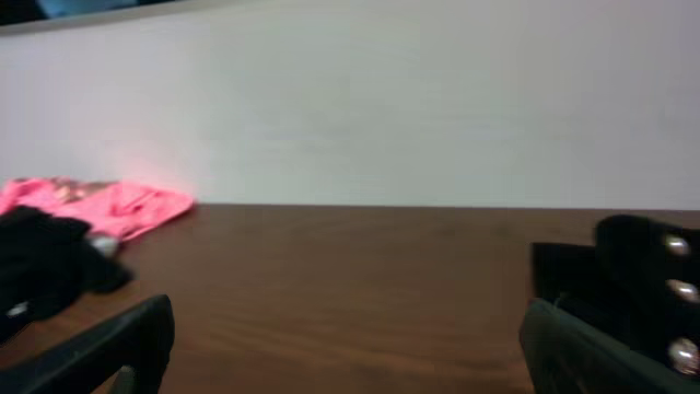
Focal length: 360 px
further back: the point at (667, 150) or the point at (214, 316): the point at (667, 150)
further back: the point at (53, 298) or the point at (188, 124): the point at (188, 124)
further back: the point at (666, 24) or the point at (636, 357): the point at (666, 24)
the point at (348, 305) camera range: 41.3 centimetres
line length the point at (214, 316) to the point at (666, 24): 68.0 centimetres
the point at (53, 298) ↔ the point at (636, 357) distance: 58.5 centimetres
